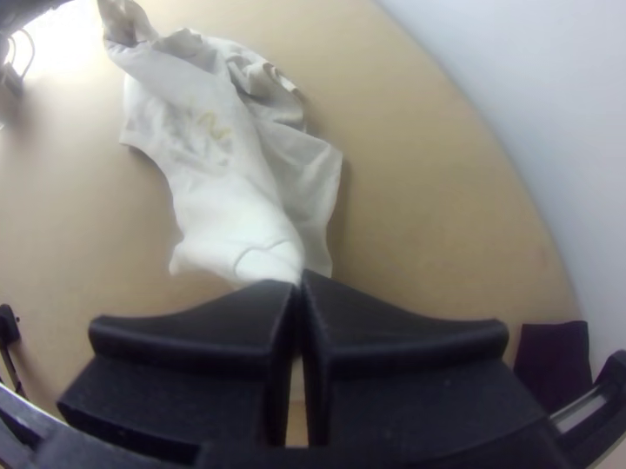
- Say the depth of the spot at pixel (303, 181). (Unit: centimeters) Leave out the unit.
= 27.8
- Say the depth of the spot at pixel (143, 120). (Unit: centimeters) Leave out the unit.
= 24.4
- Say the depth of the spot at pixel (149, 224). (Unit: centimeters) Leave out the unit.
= 27.5
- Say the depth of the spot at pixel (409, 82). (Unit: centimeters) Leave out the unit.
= 39.3
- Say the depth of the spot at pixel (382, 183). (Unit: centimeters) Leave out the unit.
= 33.9
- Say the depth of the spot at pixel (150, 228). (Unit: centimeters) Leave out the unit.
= 27.5
